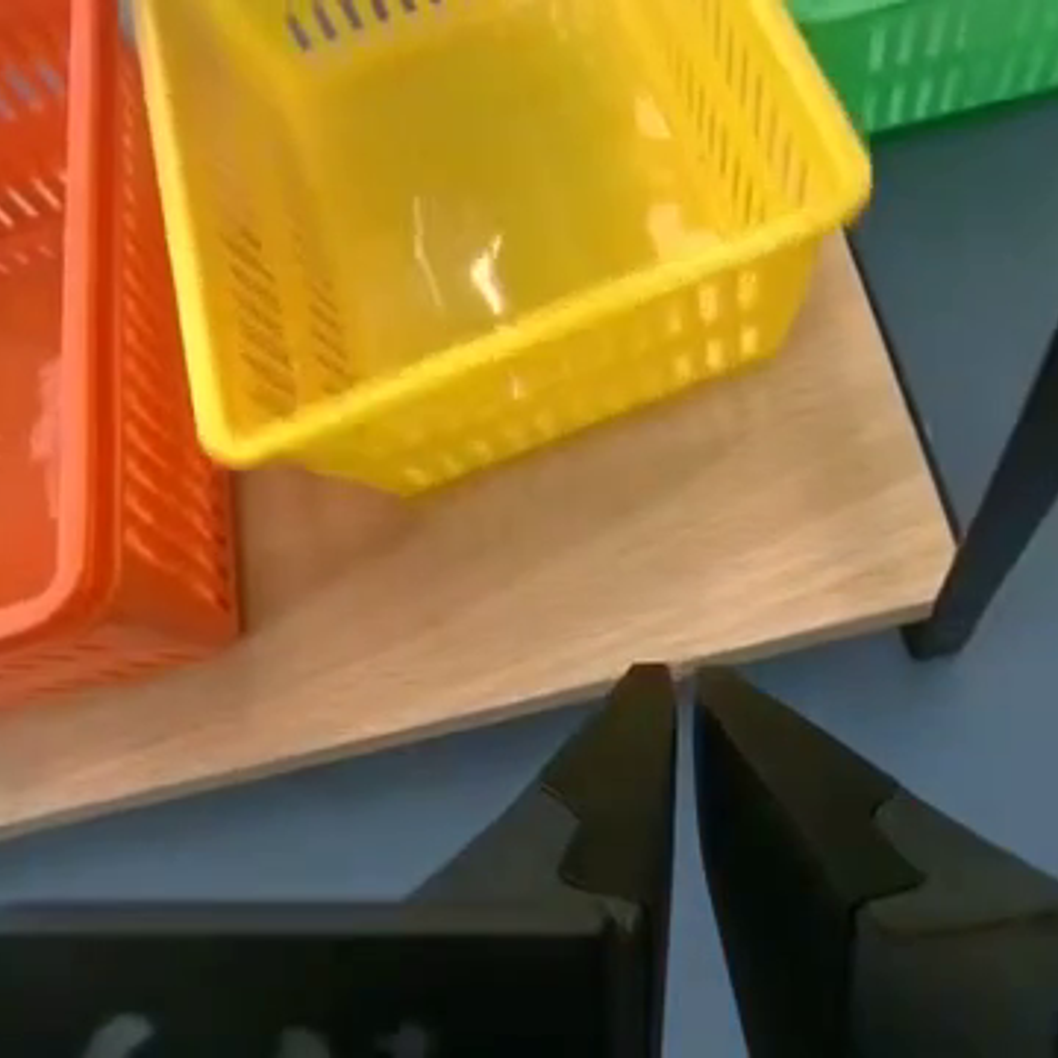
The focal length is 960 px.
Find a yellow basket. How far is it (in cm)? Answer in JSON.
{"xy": [506, 192], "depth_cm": 22.8}
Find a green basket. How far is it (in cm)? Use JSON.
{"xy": [924, 60], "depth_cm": 22.9}
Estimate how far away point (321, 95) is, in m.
0.251
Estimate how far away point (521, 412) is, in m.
0.180
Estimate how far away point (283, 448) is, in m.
0.155
